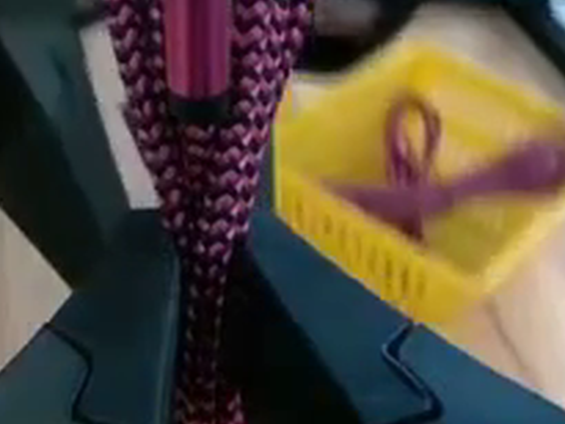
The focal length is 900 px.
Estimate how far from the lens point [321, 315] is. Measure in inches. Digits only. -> 3.2
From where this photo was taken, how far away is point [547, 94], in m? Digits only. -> 0.573
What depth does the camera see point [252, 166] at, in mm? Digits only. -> 95
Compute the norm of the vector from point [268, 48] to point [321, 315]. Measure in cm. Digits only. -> 2.9
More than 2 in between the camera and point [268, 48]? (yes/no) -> Yes.
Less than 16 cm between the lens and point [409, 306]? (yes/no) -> No.
